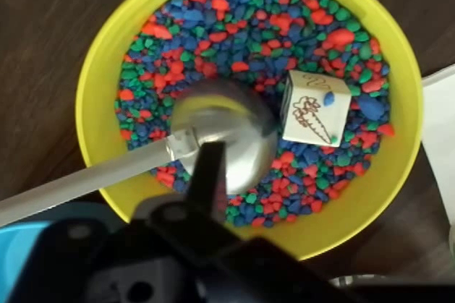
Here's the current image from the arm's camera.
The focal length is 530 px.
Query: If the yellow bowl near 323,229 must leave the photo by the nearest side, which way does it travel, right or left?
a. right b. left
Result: a
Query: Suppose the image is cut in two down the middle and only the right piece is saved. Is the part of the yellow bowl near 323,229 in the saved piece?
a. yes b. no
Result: a
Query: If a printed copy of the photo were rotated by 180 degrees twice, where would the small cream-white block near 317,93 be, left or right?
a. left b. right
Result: b
